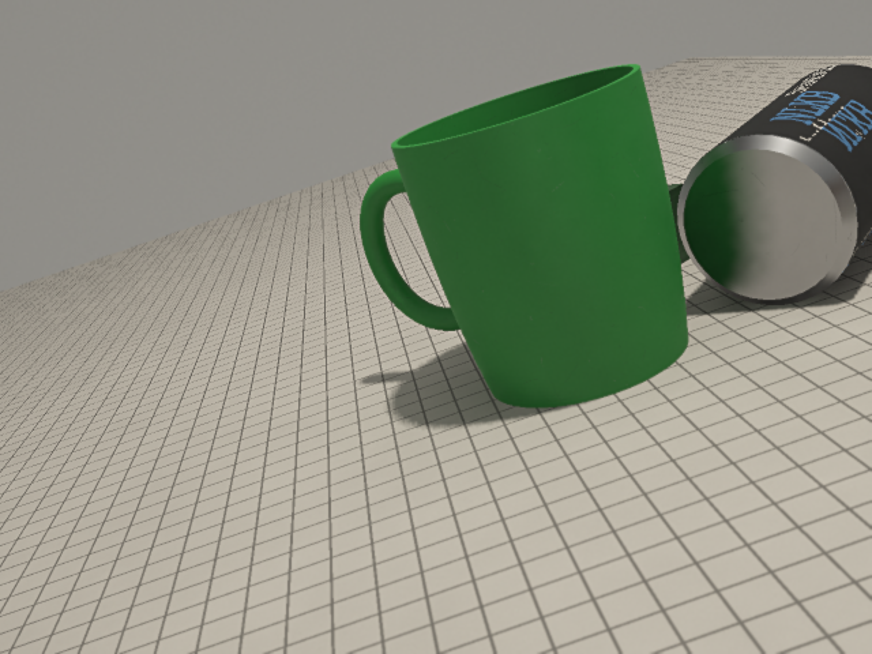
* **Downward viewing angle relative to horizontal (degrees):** 16
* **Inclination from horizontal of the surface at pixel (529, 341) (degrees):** 84
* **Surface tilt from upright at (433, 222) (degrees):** 2
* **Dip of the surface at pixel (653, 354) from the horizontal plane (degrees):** 81
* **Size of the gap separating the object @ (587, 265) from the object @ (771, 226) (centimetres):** 0.7
